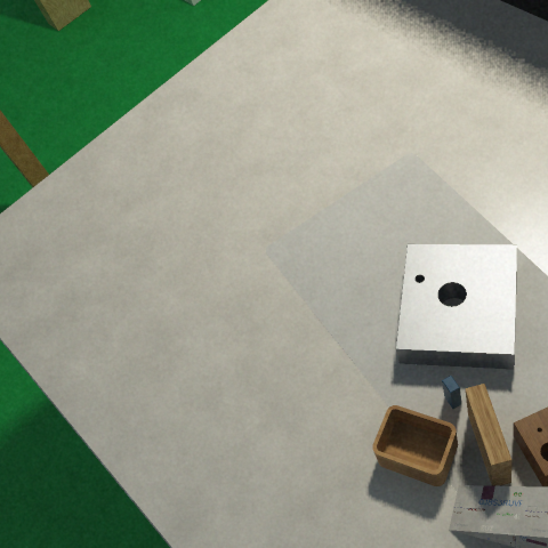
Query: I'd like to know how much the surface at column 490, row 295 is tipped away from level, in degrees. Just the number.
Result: 0
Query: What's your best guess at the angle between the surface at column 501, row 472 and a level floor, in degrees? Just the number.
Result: 90
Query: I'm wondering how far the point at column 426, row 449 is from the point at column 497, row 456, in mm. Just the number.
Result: 119
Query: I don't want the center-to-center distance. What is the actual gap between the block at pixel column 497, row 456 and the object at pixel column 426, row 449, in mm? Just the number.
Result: 22
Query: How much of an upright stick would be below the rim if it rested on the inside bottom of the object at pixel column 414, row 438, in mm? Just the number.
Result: 41
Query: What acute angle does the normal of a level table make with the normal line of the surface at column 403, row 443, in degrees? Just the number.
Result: 0
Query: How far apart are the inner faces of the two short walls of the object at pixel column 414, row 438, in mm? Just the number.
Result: 78
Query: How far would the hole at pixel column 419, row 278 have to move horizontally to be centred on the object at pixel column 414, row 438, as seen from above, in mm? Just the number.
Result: 225
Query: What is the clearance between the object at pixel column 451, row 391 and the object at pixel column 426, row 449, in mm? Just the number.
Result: 34
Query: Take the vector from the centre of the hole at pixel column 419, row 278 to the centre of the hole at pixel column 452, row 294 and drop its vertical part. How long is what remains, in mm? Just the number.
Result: 50
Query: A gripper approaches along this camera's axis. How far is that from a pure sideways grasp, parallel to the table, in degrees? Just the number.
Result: 54
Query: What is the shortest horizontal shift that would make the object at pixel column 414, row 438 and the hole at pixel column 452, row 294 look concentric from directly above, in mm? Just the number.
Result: 205
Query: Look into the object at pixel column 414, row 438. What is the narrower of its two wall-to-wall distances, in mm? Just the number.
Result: 56
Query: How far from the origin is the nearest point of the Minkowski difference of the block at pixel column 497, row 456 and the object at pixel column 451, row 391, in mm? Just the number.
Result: 16
